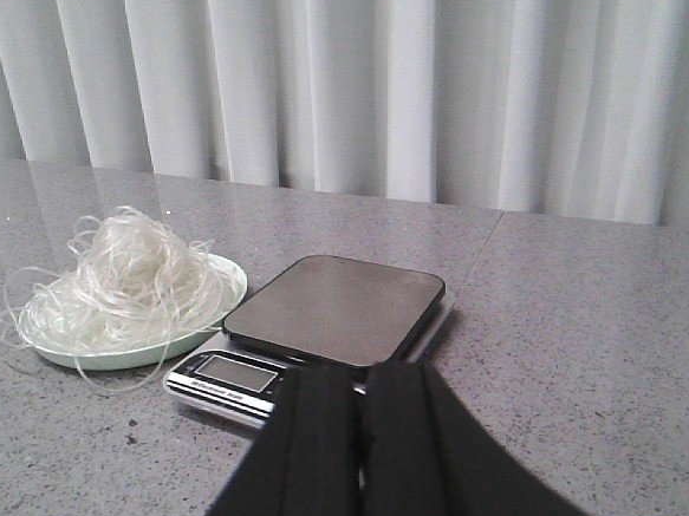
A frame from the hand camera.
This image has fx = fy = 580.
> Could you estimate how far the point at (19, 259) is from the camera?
63.6 centimetres.
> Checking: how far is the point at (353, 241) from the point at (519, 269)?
18.1 centimetres.
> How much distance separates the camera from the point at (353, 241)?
65.0 centimetres.
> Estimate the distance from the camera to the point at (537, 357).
44.4 centimetres.
